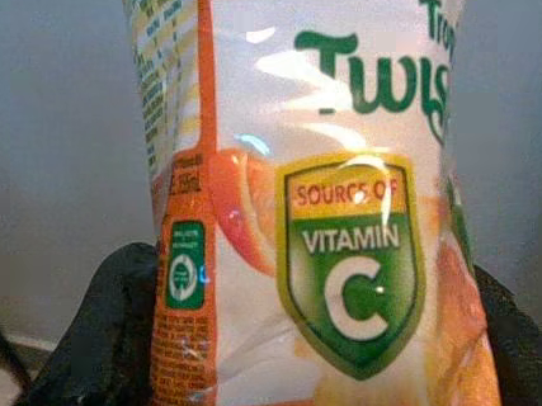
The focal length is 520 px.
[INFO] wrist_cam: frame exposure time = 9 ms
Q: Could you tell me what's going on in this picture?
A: A shiny, fruit-themed drink bottle fills most of the view, with green lettering and a vitamin C badge on its mostly white label. Dark shapes show on either side of it near the bottom, and a plain grayish wall is behind.
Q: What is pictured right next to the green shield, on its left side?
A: A slice of orange-colored citrus fruit is pictured just to the left of the shield.
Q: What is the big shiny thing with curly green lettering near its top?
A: It looks like a drink bottle wrapped in a printed label.
Q: Guess how far the orange label located at (330, 260) is from the lens. Reply in plain English.
A: In this image, the depth of the orange label located at (330, 260) is roughly 60 mm.
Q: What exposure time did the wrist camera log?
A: The wrist camera logged an exposure time of 9 ms.
